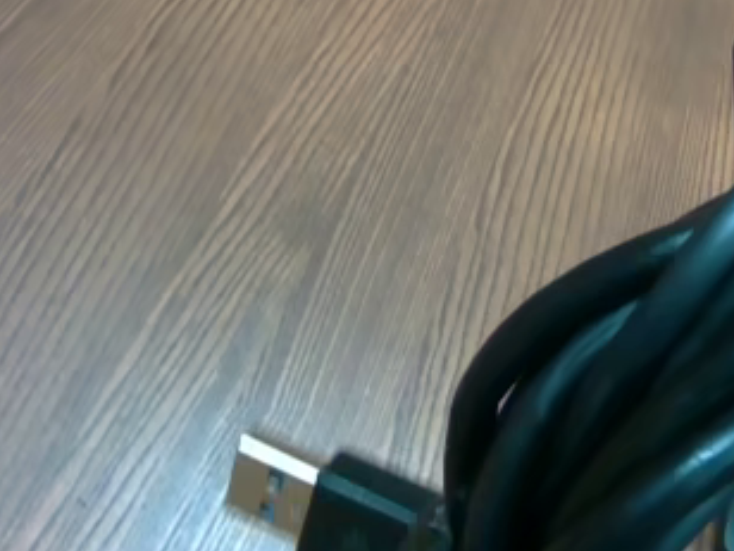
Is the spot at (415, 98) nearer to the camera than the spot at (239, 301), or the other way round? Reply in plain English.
Going with the spot at (239, 301).
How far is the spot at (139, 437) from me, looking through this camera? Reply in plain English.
I'd say 47 cm.
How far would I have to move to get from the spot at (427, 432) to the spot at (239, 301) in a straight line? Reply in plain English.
Around 15 cm.
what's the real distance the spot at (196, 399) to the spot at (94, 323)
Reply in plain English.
Around 8 cm, point to point.
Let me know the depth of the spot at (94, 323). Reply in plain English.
Roughly 51 cm from the viewpoint.
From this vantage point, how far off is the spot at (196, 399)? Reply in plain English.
That's 48 cm.
